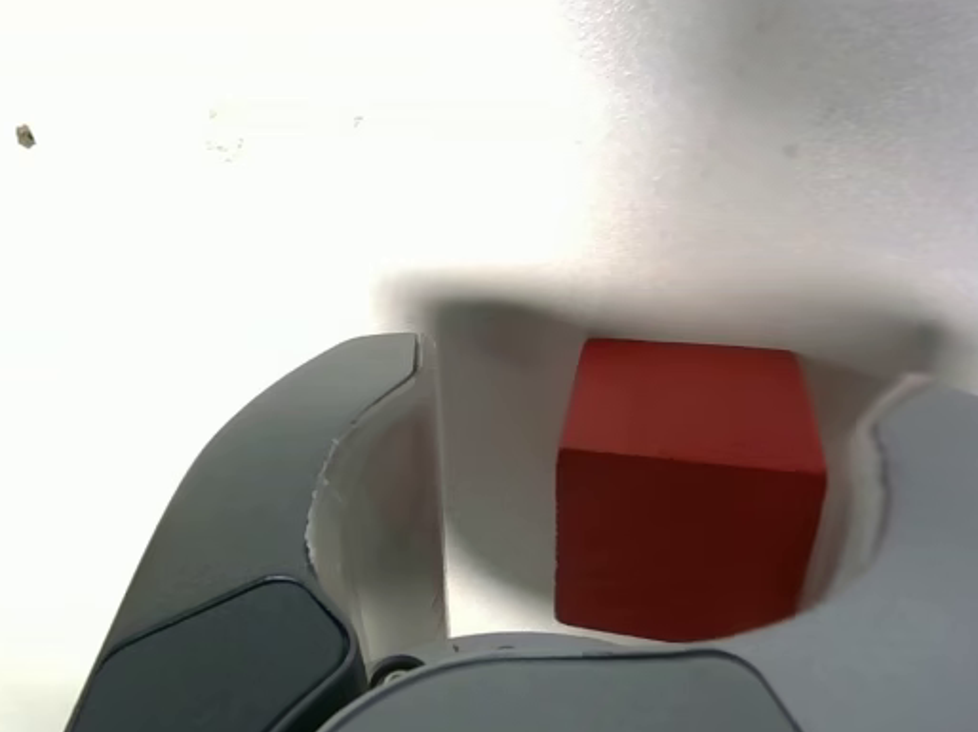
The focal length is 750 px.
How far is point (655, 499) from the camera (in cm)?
11.5
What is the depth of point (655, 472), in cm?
11.3
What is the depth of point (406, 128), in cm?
14.0
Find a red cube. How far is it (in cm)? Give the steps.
Location: (687, 489)
Endpoints: (557, 485), (823, 500)
Apparent size = sqrt((823 - 557)^2 + (500 - 485)^2) = 266 px
Actual size ≈ 3.9 cm
Depth = focal length * actual size / apparent size = 750 * 3.9 / 266 = 11.0 cm
